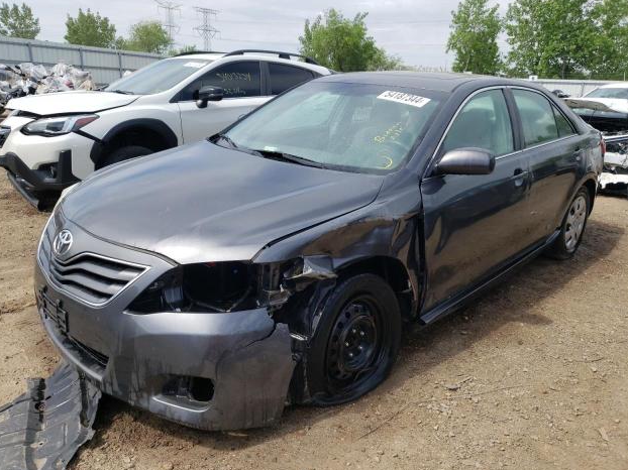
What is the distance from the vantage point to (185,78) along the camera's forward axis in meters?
6.31

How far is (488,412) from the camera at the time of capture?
113 inches

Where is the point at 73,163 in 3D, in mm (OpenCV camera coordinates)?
(-2329, -689, 5252)

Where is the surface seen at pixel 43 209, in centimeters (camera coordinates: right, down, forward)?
(-277, -26, 556)

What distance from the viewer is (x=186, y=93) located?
6191mm

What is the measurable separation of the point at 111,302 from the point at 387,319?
1.41 metres

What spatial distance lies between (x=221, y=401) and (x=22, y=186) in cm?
428

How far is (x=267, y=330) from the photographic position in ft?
7.47

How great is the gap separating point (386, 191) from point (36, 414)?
79.9 inches

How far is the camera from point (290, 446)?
248 centimetres

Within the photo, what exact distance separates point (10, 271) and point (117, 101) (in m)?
2.24

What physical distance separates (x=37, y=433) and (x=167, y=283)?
95 cm

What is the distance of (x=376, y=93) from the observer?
3.62 meters

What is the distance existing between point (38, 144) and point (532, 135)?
446 centimetres

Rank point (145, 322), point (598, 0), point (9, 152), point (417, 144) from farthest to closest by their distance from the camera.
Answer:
1. point (598, 0)
2. point (9, 152)
3. point (417, 144)
4. point (145, 322)

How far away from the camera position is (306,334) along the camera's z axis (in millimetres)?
2432

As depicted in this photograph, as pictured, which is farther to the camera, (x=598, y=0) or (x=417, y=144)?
(x=598, y=0)

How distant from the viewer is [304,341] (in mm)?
2401

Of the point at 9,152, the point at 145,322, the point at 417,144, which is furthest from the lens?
the point at 9,152

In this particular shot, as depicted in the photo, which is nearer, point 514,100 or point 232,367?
point 232,367

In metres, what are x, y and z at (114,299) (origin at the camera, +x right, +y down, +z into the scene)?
(-0.83, 0.27, 2.27)

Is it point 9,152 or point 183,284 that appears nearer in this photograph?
point 183,284

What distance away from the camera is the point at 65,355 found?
2.54 meters
